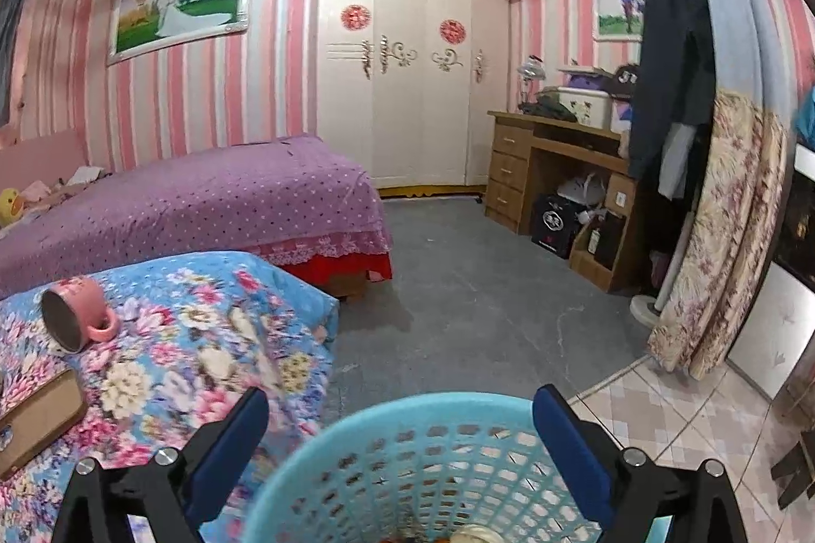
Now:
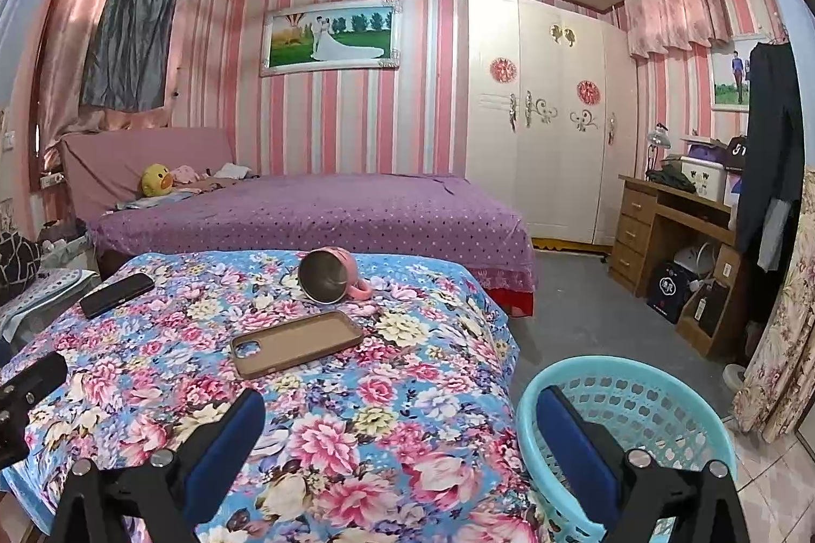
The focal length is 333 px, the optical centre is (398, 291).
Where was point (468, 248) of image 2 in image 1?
[303, 215]
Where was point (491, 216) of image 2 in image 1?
[326, 174]
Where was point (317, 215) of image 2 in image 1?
[139, 212]
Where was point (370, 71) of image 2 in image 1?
[216, 39]
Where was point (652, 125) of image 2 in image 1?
[525, 58]
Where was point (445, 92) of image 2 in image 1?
[296, 49]
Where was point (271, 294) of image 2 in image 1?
[35, 349]
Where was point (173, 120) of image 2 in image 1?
[22, 134]
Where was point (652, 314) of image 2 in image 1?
[538, 251]
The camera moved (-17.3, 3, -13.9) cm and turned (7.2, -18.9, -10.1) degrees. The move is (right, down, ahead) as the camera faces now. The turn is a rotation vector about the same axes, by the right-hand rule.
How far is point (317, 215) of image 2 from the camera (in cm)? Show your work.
Same point in image 1: (139, 212)
Lens distortion: too large to triangulate
Depth by eye ≈ 115.1 cm
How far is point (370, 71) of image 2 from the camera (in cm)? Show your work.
Same point in image 1: (216, 39)
Lens distortion: too large to triangulate
Depth by eye ≈ 254.5 cm
